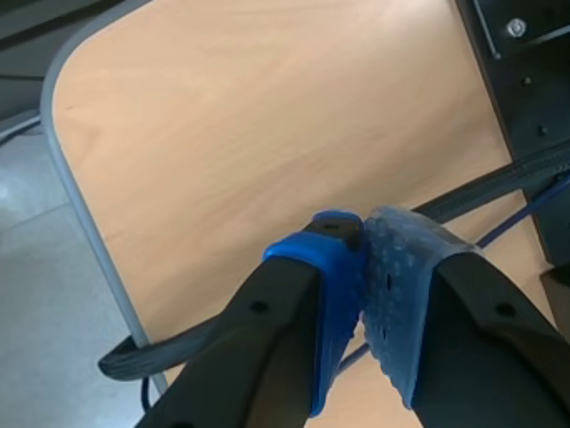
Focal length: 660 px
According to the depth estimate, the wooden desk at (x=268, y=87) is 0.365 metres from the camera.
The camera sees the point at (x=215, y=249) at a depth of 0.373 metres.
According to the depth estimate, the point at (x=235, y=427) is 0.071 metres from the camera.
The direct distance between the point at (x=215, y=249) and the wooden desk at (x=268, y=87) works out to 0.096 metres.
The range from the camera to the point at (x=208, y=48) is 0.360 metres.
